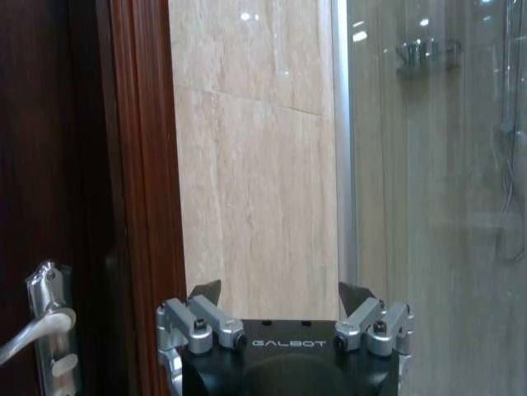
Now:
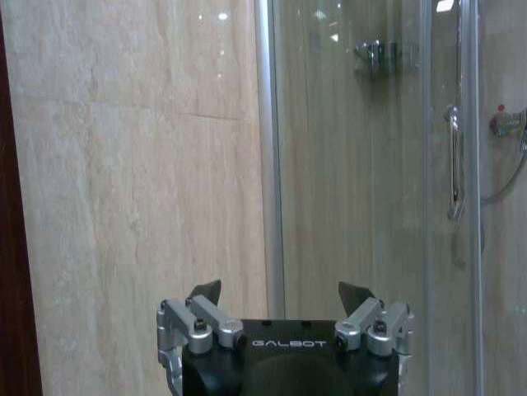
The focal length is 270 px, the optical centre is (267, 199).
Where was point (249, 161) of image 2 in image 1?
[327, 156]
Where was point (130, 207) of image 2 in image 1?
[247, 199]
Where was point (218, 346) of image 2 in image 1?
on the gripper
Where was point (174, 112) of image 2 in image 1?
[277, 105]
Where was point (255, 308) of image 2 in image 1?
[330, 303]
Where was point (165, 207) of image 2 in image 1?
[271, 200]
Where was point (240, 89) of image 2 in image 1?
[321, 84]
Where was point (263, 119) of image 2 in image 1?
[338, 114]
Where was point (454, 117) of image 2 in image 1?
out of view
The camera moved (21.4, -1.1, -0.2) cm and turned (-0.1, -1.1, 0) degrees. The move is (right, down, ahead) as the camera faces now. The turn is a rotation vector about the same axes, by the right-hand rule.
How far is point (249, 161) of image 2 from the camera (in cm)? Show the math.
Same point in image 1: (327, 156)
Lens distortion: small, but non-square pixels can throw off triangulation
Depth ~ 69.0 cm
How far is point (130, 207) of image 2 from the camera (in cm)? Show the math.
Same point in image 1: (247, 199)
Lens distortion: small
Corrected for the turn = (247, 199) rotated by (0.1, 1.1, 0) degrees = (252, 199)
Shift in x = 252 - 130 = 122 px
Pixels from centre = 252 - 267 = -15 px
Depth = (focal length * move right - pixels from centre * move ahead) / shift = (270 * 21.4 - (-15) * (-0.2)) / 122 = (5778 - 3) / 122 = 5775 / 122 = 47.3 cm
